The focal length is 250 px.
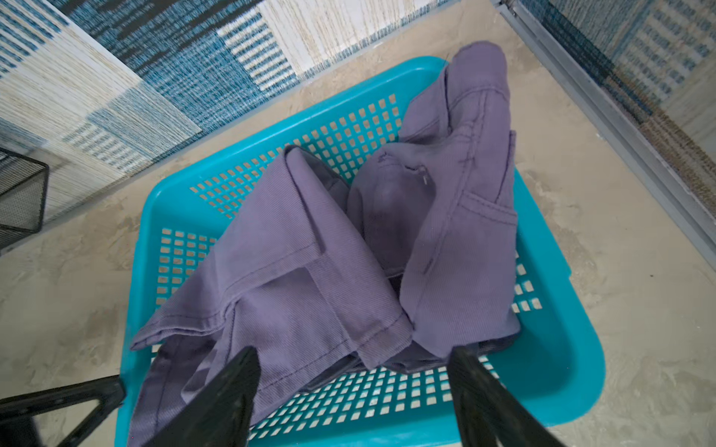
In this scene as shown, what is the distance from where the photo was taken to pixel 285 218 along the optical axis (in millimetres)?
204

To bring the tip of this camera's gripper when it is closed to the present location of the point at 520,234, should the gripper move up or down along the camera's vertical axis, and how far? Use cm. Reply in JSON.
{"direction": "up", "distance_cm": 4.3}

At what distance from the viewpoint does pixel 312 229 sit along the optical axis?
7.55 inches

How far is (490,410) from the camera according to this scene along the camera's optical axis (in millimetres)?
69

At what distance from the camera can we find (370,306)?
0.552 ft

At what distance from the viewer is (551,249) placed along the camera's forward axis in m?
0.153

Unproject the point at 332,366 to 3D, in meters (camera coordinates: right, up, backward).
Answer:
(-0.018, -0.115, -0.214)

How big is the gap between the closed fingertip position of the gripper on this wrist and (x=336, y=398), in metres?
0.135

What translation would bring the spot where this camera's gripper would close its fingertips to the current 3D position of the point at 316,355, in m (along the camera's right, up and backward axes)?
(-0.029, -0.044, -0.096)

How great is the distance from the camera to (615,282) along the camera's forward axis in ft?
0.724

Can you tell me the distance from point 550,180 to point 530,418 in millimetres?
270

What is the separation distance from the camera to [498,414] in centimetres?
6.6

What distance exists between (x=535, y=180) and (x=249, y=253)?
0.961 ft

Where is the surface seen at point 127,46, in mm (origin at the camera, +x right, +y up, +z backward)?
(-321, 232, -356)

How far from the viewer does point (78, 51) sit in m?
0.348

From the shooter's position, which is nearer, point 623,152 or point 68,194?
point 623,152

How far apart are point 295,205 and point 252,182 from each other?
0.126 meters

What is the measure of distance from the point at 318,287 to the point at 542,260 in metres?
0.152

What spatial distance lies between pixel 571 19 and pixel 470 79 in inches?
11.54

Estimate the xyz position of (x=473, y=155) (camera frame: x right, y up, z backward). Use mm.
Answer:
(74, 38, -156)

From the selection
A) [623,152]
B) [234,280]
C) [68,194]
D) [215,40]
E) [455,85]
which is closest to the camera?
[455,85]

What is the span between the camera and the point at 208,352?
0.744 ft

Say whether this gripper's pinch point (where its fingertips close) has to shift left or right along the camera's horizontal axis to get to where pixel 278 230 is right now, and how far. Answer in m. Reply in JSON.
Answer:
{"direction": "left", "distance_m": 0.062}

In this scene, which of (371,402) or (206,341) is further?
(206,341)

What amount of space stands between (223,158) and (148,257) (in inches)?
4.83

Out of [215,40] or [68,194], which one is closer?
[215,40]

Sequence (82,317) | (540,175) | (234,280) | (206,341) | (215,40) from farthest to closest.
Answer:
(82,317) > (215,40) > (540,175) > (206,341) > (234,280)
